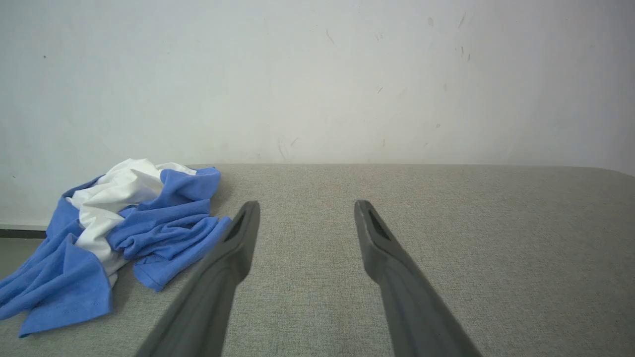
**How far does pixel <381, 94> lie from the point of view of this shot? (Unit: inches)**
Roughly 21.8 in.

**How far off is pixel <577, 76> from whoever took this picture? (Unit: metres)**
I'd estimate 0.520 m.

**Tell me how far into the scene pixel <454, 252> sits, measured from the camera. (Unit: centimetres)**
Close to 27.8 cm.

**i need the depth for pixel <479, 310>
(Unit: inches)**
About 8.8 in.

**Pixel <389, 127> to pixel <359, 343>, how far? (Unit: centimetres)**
Straight line: 48.5 cm.

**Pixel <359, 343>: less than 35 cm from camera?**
yes

